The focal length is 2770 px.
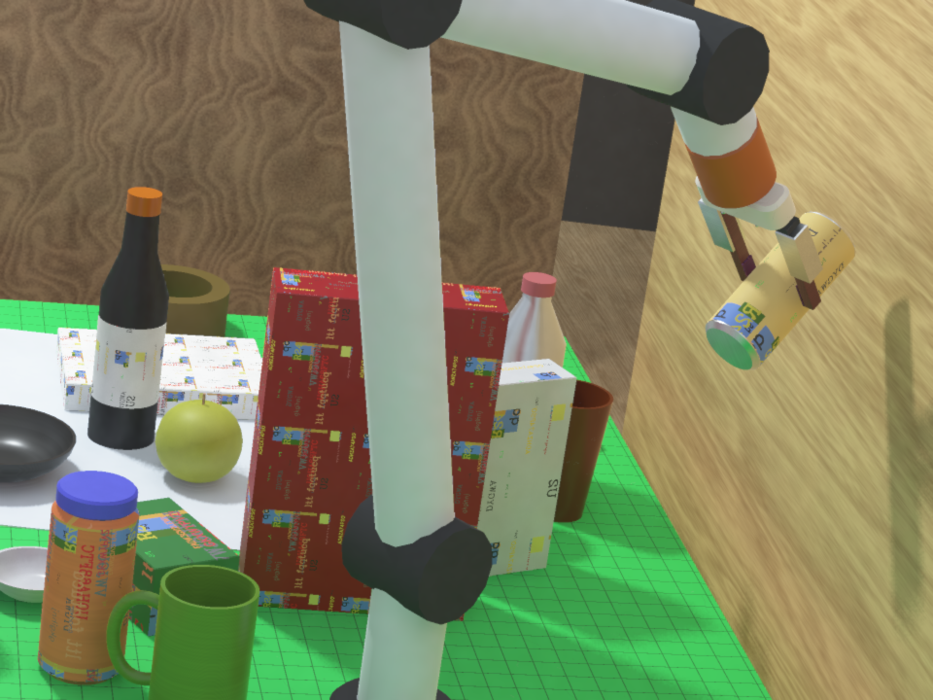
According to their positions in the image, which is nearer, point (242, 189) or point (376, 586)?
point (376, 586)

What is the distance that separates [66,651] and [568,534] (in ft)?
1.80

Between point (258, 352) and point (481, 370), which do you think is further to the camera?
point (258, 352)

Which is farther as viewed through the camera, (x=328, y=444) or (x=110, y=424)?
(x=110, y=424)

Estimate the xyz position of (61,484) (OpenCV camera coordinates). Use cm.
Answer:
(-29.4, 9.8, 201.7)

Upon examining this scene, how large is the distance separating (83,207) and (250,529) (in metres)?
0.80

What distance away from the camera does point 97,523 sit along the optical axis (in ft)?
6.57

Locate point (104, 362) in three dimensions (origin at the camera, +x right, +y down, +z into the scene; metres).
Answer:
(-0.318, 0.011, 2.440)

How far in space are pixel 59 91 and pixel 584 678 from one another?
3.243 feet

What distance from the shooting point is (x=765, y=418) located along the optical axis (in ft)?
8.21

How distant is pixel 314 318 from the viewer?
2.13 metres

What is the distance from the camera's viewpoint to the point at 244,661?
1.99 meters

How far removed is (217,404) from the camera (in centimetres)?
241.0

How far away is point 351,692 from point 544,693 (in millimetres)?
186

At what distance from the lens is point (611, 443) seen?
263.7 cm

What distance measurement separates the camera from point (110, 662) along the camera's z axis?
6.723 ft

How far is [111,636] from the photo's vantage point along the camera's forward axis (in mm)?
2007
